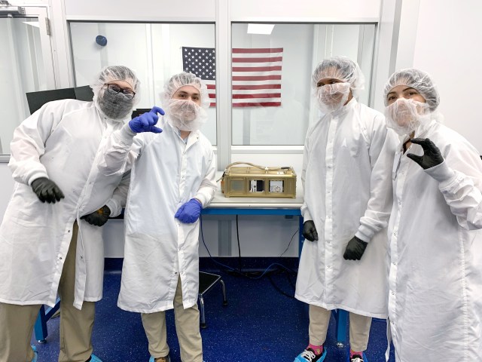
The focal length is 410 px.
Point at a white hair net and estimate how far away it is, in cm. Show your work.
Pixel: (415, 84)
Edges: (390, 77), (437, 93)
Span in pixels = sqrt((437 - 390)^2 + (93 - 77)^2) = 50 px
Actual span: about 22.8 cm
Depth = focal length * actual span / span in pixels = 410 * 22.8 / 50 = 187.0 cm
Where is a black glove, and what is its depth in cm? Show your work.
Pixel: (428, 154)
Edges: (410, 139), (437, 164)
Span in pixels = sqrt((437 - 410)^2 + (164 - 139)^2) = 37 px
Actual span: about 14.8 cm
Depth = focal length * actual span / span in pixels = 410 * 14.8 / 37 = 164.0 cm
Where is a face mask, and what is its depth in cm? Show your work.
Pixel: (406, 115)
Edges: (385, 120), (428, 111)
Span in pixels = sqrt((428 - 385)^2 + (120 - 111)^2) = 44 px
Actual span: about 19.4 cm
Depth = focal length * actual span / span in pixels = 410 * 19.4 / 44 = 180.8 cm
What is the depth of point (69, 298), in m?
2.24
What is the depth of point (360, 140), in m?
2.15
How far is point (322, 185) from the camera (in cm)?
226.6
